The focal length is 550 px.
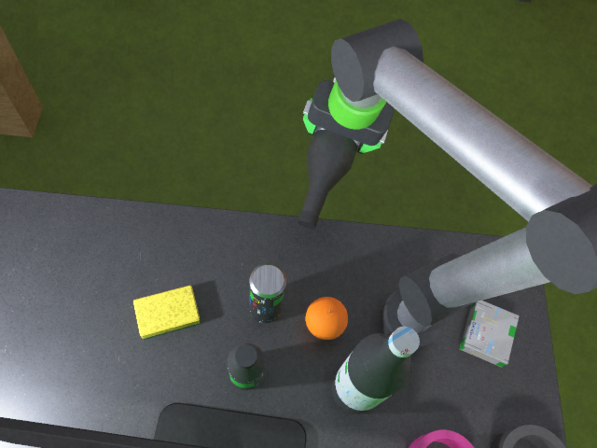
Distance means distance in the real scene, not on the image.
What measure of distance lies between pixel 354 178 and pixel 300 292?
3.763 feet

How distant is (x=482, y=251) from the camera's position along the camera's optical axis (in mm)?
615

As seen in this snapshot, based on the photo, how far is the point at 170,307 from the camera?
0.870 metres

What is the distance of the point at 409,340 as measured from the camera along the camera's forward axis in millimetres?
595

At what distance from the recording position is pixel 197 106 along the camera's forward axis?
2.101 m

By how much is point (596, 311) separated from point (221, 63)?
64.85 inches

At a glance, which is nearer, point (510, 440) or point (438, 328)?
point (510, 440)

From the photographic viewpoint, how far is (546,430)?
81.3cm

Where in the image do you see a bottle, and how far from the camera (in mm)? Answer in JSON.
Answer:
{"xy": [245, 366], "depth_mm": 750}

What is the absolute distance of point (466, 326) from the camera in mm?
915

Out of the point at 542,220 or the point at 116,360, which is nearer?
the point at 542,220

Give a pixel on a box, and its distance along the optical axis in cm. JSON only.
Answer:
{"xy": [490, 332], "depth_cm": 89.5}

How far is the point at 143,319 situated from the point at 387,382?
40.0 cm

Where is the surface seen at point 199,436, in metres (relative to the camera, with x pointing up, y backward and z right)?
(-0.308, -0.805, -0.144)

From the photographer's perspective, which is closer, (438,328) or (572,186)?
(572,186)

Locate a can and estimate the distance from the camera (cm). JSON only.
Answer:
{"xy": [266, 292], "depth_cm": 77.9}

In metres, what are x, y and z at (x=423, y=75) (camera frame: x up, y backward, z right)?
(0.160, -0.594, 0.135)

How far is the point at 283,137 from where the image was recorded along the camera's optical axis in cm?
207.2

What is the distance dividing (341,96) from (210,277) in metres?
0.381

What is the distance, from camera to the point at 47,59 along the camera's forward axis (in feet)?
7.017
